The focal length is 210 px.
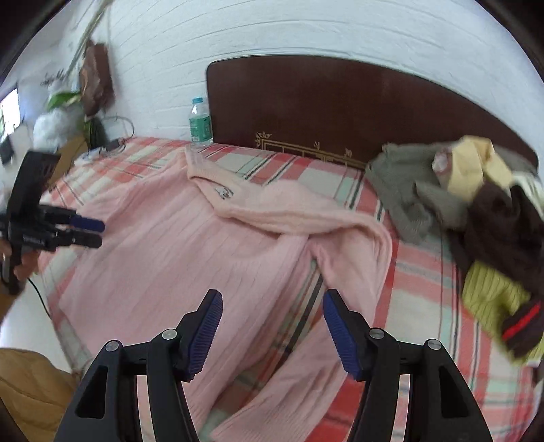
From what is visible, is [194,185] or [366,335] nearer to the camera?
[366,335]

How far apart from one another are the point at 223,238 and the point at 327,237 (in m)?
0.137

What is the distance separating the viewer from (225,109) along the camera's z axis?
49.7cm

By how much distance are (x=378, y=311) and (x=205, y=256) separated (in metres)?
0.226

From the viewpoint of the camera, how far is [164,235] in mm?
280

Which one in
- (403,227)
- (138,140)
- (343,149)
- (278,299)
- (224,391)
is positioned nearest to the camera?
(224,391)

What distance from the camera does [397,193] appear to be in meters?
0.319

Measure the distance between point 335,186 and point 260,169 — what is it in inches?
6.40

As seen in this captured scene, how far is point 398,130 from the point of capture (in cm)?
32.0

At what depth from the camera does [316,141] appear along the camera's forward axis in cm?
44.3

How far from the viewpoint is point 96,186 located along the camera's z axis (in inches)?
18.71

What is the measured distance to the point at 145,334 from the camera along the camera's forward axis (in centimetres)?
18.2

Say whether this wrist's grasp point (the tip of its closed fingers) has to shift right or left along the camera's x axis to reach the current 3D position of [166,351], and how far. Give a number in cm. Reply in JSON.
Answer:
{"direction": "left", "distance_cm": 4.1}

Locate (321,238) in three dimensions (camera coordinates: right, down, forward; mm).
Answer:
(61, 4, 262)

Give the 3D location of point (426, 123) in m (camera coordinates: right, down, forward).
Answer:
(0.292, -0.212, 0.276)

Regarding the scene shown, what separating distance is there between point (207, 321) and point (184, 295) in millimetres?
151

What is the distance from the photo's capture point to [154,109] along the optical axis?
61.4 centimetres

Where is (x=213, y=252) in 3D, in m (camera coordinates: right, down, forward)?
(-0.077, 0.022, 0.260)

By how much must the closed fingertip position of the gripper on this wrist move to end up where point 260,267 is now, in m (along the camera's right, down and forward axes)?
(-0.016, 0.000, 0.112)

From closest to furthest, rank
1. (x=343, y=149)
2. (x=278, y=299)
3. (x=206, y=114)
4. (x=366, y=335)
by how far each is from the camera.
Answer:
(x=366, y=335), (x=278, y=299), (x=343, y=149), (x=206, y=114)

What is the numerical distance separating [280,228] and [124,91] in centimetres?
98.3

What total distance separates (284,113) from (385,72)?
0.831 feet

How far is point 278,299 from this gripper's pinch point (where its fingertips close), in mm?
95

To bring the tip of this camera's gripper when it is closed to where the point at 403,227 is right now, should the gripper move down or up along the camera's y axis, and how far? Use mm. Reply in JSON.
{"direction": "up", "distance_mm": 49}

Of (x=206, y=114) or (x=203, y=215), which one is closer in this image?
(x=203, y=215)

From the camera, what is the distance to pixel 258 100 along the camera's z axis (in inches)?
17.26

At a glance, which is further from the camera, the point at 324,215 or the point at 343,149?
the point at 343,149
